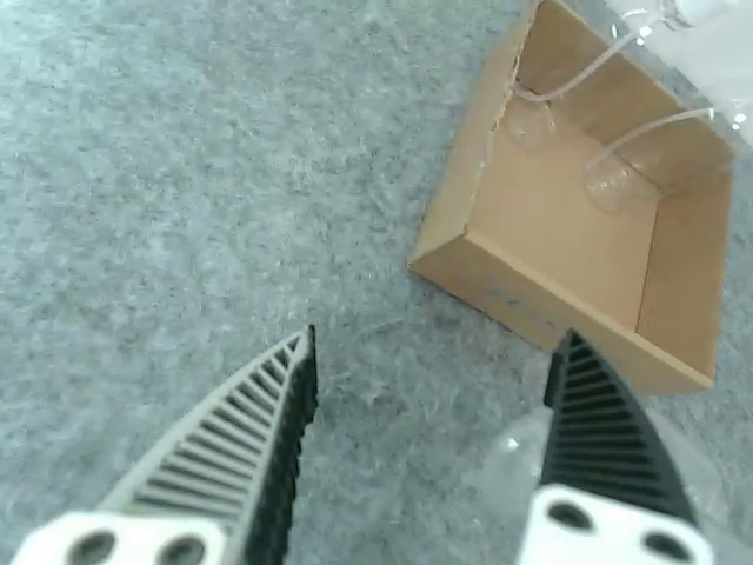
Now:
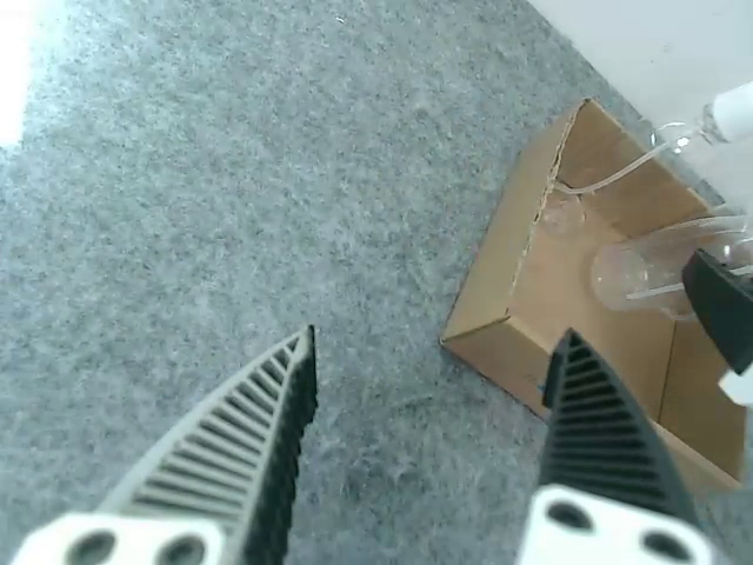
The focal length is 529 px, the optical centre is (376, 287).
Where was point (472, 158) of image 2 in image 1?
[432, 71]
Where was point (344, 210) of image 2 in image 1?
[297, 137]
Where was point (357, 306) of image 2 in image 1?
[318, 236]
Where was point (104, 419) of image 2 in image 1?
[66, 367]
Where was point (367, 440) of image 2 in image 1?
[338, 368]
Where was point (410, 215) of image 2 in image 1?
[368, 138]
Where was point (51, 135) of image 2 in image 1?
out of view
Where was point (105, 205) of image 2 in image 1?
[41, 151]
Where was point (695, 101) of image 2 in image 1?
out of view
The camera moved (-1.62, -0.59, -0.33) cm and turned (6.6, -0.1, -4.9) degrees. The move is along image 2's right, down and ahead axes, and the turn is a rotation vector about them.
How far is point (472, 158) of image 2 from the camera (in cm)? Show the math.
In image 1: (432, 71)
Lens distortion: small
With the camera's turn undone = (432, 71) rotated by (-6.6, 0.1, 4.9) degrees = (446, 144)
Disparity in x = 446 - 472 = -26 px
Pixels from centre = 446 - 376 = 70 px
Depth = (focal length * move right - pixels from centre * move ahead) / disparity = (529 * (-1.62) - 70 * (-0.33)) / (-26) = (-856.98 - (-23.1)) / (-26) = -833.88 / (-26) = 32.1 cm
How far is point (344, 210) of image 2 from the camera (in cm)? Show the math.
In image 1: (297, 137)
Lens distortion: small
With the camera's turn undone = (297, 137) rotated by (-6.6, 0.1, 4.9) degrees = (310, 195)
Disparity in x = 310 - 344 = -34 px
Pixels from centre = 310 - 376 = -66 px
Depth = (focal length * move right - pixels from centre * move ahead) / disparity = (529 * (-1.62) - (-66) * (-0.33)) / (-34) = (-856.98 - 21.78) / (-34) = -878.76 / (-34) = 25.8 cm
